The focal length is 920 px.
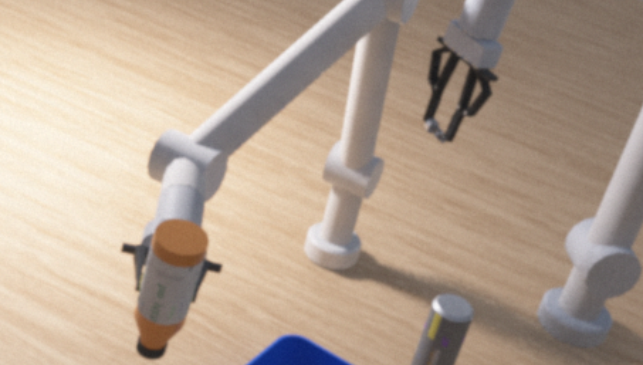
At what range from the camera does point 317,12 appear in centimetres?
230.2

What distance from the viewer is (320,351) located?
1.132 m

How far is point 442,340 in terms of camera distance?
1.118 m

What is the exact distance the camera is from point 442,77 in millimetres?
1148

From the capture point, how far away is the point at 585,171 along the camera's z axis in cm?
185.7

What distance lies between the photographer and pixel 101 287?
121.9cm

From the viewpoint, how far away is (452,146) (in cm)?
181.6

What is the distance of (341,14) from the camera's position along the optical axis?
109.4 centimetres

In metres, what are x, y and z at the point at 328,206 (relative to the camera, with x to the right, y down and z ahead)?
(0.011, 0.036, 1.347)

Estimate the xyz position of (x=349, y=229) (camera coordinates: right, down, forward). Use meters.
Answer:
(0.042, 0.070, 1.354)

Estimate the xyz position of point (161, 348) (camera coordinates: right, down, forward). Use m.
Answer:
(-0.159, 0.165, 0.907)

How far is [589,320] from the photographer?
1.331m
